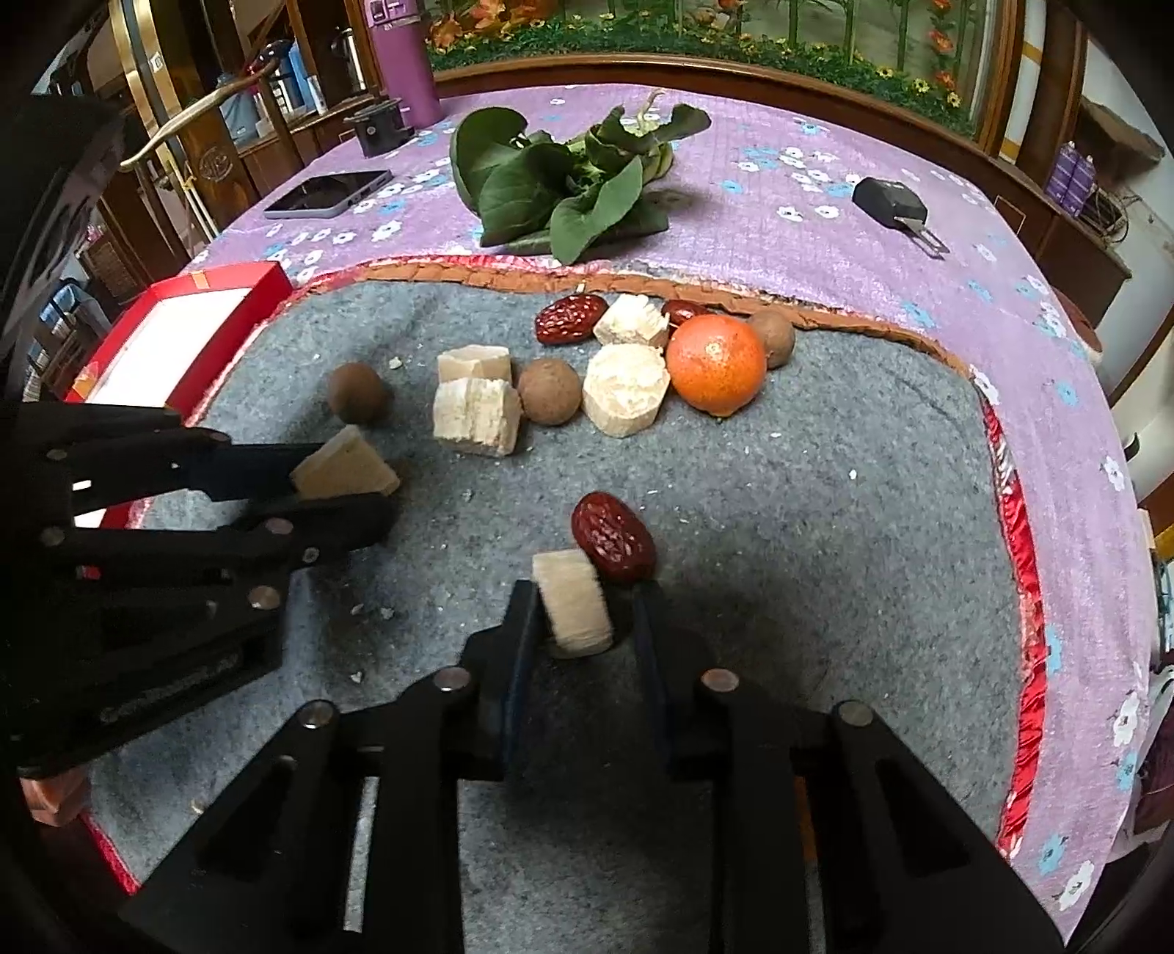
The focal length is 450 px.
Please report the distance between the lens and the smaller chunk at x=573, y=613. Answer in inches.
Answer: Maybe 4.2 inches.
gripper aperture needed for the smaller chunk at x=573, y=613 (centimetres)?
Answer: I'd say 1.5 centimetres.
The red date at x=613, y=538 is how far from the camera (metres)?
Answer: It's 0.121 metres away.
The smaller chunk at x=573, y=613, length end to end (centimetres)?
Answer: 2.9 centimetres.
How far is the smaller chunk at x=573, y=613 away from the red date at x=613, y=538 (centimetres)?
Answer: 2.5 centimetres or so.
